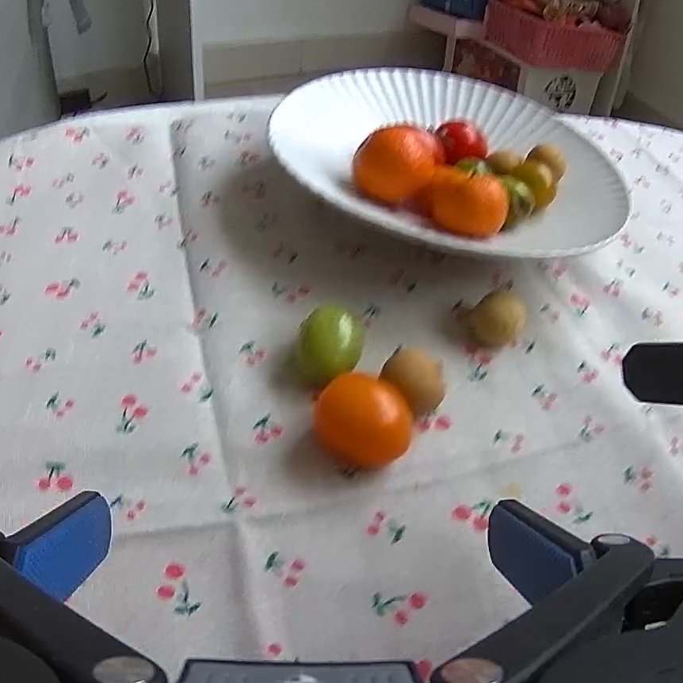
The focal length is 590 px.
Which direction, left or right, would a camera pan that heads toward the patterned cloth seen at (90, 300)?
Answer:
left
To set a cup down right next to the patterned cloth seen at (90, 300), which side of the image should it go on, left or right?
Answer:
left
